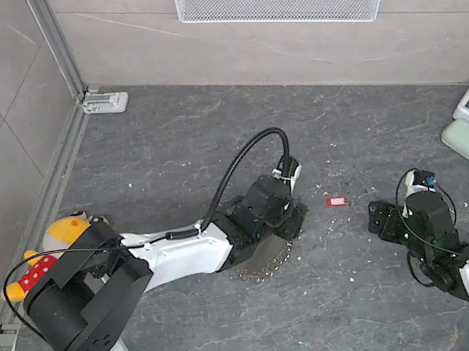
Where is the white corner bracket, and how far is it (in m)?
(96, 101), 1.177 m
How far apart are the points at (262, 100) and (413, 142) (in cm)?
40.9
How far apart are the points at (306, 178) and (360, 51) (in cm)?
38.8
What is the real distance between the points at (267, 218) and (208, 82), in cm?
64.2
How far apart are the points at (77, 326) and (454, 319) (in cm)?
69.4
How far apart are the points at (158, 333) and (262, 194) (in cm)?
37.0
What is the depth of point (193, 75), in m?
1.247
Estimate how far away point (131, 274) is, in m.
0.464
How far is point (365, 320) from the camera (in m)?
0.843
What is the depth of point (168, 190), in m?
1.024
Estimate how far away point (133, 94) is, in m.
1.217
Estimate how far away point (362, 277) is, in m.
0.896
